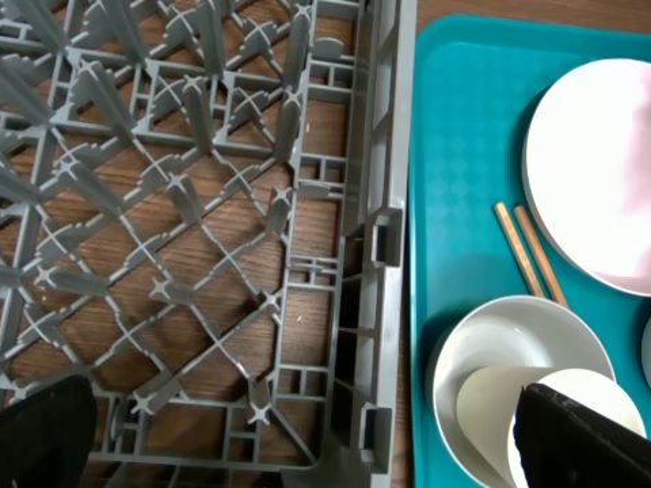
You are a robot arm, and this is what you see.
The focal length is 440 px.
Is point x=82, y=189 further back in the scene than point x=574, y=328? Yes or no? no
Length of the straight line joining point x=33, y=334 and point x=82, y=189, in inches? Around 4.2 inches, point to point.
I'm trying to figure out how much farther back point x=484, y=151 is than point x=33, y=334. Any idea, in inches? Approximately 3.4 inches.
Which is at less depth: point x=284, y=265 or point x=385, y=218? Point x=385, y=218, it seems.
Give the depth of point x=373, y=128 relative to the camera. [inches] 10.3 inches.
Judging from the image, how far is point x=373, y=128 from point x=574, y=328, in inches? I'd say 7.2 inches.
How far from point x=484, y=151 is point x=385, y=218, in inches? About 6.2 inches, straight-line.
